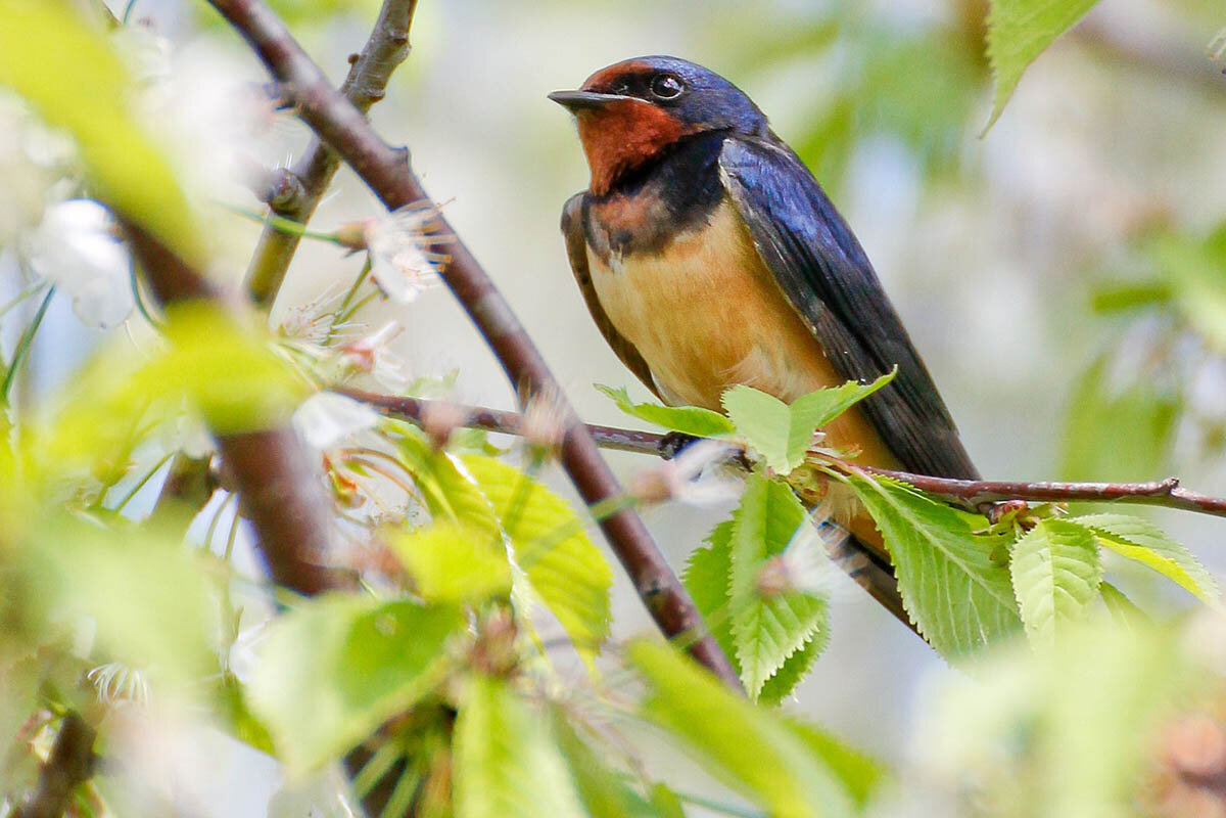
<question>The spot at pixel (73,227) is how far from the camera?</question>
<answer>28.2 cm</answer>
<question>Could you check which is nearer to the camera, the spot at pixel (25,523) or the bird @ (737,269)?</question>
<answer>the spot at pixel (25,523)</answer>
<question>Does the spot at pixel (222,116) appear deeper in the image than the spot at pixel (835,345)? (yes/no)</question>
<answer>no</answer>
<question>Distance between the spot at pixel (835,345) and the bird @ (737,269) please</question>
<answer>2.6 cm</answer>
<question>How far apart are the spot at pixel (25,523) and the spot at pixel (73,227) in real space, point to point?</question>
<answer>5.2 cm</answer>
